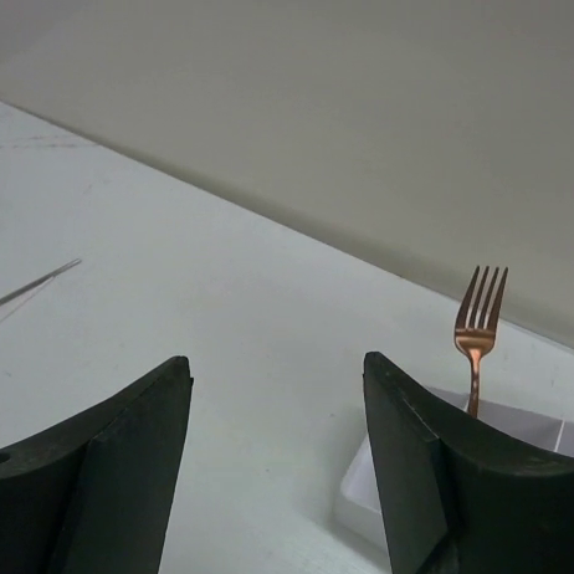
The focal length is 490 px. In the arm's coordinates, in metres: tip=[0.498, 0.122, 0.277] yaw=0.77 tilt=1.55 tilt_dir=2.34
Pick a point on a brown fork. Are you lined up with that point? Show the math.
Brown fork: at (475, 323)
Spot straight below the gripper: (273, 550)
Error right in the image ≈ 0.124 m
Error up in the image ≈ 0.102 m
Image right, in the arm's axes = (cos(yaw), sin(yaw)) = (cos(0.77), sin(0.77)) = (0.718, 0.696)
Image up, in the arm's axes = (-sin(yaw), cos(yaw)) = (-0.696, 0.718)
Move = error right * image right + error up * image up = 0.124 * (0.718, 0.696) + 0.102 * (-0.696, 0.718) = (0.018, 0.160) m
New position = tip + move = (0.498, 0.122) + (0.018, 0.160) = (0.516, 0.282) m
Length of the move = sqrt(0.018^2 + 0.160^2) = 0.161 m
Lined up (within 0.02 m)? 0.161 >= 0.02, so no
